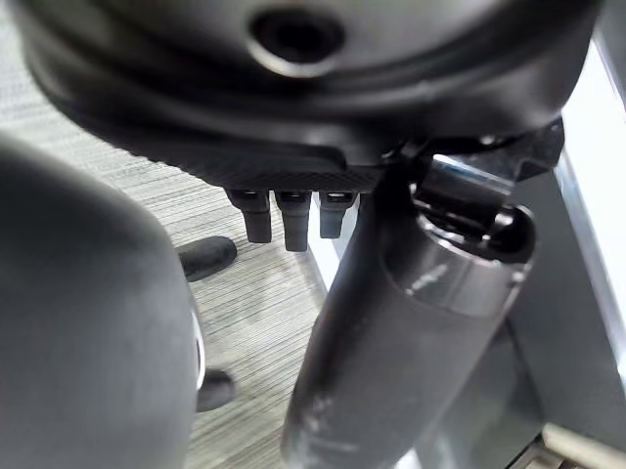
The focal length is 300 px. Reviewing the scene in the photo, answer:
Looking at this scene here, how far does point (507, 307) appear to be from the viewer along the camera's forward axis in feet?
0.217

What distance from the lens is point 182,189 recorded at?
0.592 metres

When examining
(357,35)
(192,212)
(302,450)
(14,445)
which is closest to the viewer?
(357,35)

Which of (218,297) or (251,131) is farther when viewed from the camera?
(218,297)

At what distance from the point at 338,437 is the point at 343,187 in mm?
72

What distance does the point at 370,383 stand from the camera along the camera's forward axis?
0.244 feet

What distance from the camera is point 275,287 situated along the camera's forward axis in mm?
636

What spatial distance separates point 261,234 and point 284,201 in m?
0.038

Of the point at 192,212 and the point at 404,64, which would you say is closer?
the point at 404,64

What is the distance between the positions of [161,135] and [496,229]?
0.230 ft

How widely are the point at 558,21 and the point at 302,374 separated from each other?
9.5 cm

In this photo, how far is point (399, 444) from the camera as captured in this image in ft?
0.269

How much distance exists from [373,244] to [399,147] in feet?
0.068

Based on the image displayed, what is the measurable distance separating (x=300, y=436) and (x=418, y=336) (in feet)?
0.179

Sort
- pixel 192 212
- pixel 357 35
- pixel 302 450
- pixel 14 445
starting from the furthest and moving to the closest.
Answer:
pixel 192 212 > pixel 14 445 > pixel 302 450 > pixel 357 35

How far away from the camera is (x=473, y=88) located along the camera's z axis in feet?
0.155

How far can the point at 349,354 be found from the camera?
0.239 ft

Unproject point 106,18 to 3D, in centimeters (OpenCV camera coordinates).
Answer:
(-3.2, -3.3, 4.3)

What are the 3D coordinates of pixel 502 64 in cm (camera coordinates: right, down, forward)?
(2.6, -2.7, 4.4)

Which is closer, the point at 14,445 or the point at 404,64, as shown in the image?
the point at 404,64

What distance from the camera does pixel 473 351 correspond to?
6.9 centimetres

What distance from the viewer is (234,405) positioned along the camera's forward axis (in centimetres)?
59.7

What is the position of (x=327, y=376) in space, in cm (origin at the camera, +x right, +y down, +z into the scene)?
(0.0, 3.5, 7.9)
